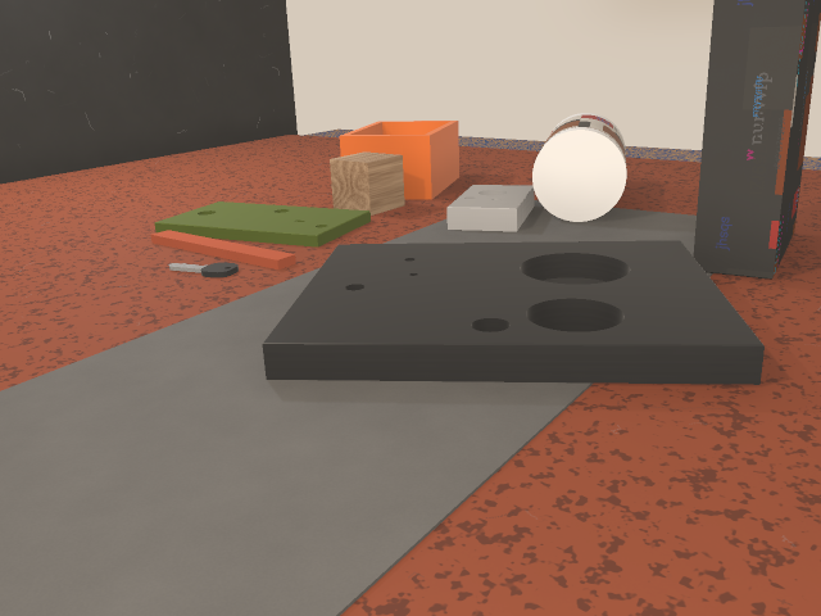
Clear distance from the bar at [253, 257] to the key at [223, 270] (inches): 0.5 inches
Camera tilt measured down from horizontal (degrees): 20°
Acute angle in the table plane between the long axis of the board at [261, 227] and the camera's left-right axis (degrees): 25°
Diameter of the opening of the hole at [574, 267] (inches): 2.1 inches
